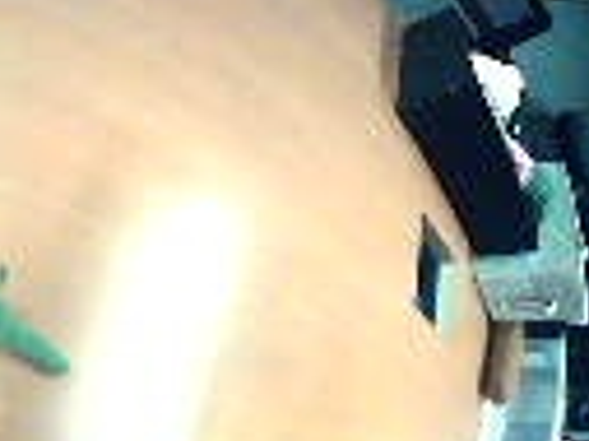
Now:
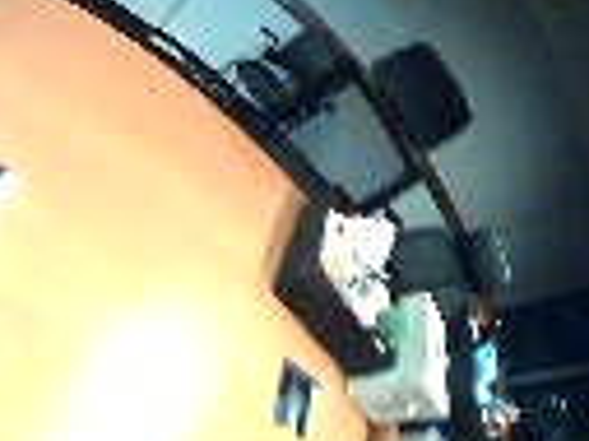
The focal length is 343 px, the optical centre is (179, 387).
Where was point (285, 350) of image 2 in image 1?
[419, 203]
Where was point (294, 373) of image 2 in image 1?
[430, 237]
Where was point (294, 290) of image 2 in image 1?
[435, 112]
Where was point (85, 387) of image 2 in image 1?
[124, 211]
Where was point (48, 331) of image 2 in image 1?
[35, 97]
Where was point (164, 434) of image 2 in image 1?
[281, 315]
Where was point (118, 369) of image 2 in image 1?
[191, 177]
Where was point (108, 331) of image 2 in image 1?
[167, 105]
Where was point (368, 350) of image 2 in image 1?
[516, 217]
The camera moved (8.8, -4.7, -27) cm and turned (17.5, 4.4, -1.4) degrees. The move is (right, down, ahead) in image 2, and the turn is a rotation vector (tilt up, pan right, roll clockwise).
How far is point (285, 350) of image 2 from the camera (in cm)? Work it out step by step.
In image 1: (419, 203)
Lens distortion: too large to triangulate
Estimated depth ≈ 76.8 cm
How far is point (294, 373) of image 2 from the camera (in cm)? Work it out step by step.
In image 1: (430, 237)
Lens distortion: too large to triangulate
Estimated depth ≈ 76.9 cm
